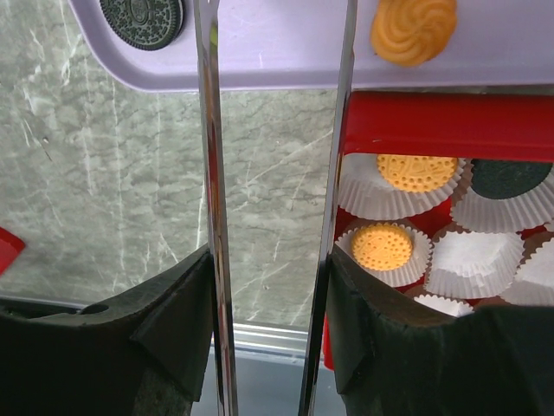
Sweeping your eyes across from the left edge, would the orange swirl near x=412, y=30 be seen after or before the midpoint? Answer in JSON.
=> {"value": "after"}
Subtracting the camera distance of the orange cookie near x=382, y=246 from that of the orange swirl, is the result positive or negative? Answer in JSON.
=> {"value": "negative"}
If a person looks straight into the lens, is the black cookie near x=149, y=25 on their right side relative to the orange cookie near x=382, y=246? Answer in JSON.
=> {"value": "yes"}
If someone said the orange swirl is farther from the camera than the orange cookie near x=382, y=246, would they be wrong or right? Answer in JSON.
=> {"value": "wrong"}
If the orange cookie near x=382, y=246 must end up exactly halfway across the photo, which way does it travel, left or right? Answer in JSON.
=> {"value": "left"}
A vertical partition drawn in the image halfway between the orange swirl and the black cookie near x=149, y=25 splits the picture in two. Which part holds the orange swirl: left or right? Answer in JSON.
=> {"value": "right"}
